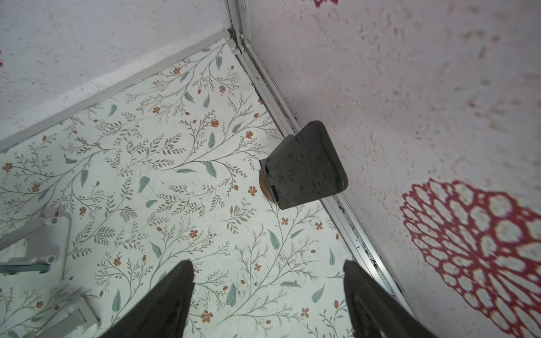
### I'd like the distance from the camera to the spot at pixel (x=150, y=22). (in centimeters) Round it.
37 centimeters.

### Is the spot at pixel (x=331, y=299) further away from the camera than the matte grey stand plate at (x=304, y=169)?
Yes.

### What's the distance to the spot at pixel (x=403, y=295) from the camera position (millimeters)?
333 millimeters.

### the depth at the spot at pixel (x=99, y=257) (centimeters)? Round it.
33 centimeters.

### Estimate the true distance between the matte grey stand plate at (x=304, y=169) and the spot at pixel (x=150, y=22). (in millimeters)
414 millimeters.

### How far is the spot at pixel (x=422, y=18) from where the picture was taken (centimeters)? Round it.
14 centimeters.

